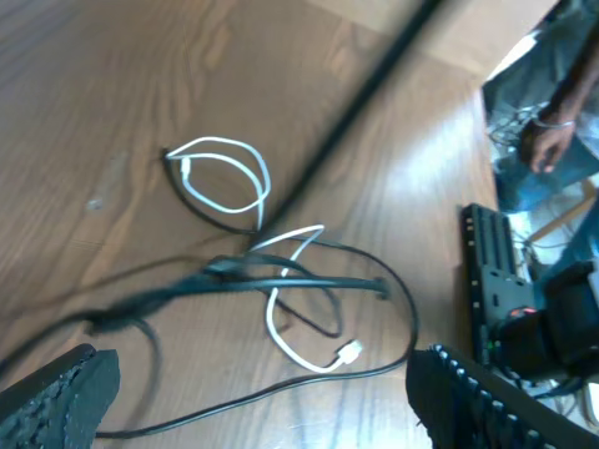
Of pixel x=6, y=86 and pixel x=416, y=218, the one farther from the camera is pixel x=416, y=218.
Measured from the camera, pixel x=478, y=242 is 52.7 cm away.
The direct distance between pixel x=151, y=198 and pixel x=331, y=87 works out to 34.2 cm.
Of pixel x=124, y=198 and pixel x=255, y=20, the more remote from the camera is pixel x=255, y=20.
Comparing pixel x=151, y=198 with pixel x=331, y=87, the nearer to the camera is pixel x=151, y=198.
